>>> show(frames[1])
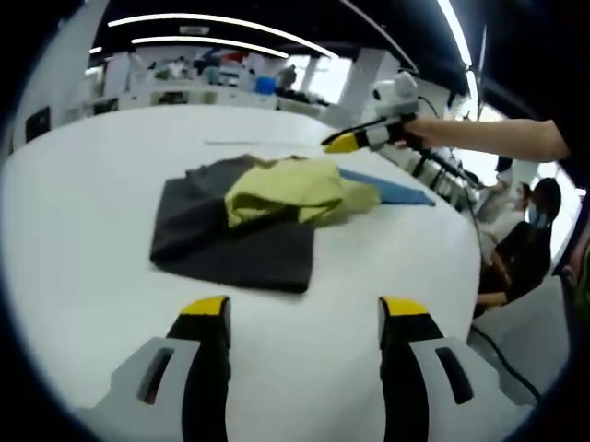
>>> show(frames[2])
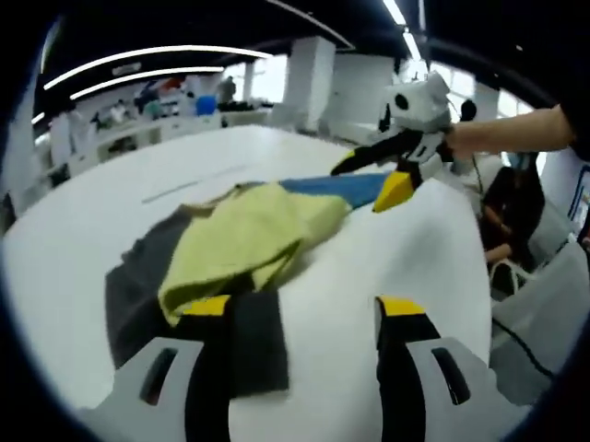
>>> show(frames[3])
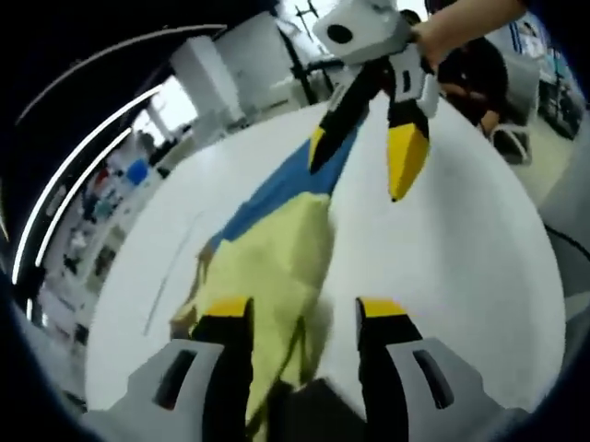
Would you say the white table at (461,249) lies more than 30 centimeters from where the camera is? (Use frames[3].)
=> nope
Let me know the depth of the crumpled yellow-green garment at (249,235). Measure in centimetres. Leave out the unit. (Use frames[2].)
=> 21.9
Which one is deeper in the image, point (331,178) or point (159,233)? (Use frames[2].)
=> point (331,178)
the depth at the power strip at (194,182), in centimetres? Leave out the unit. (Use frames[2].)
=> 36.9
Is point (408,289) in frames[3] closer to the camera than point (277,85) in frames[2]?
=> yep
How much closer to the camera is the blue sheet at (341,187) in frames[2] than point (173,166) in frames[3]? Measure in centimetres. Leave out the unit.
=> 165.2
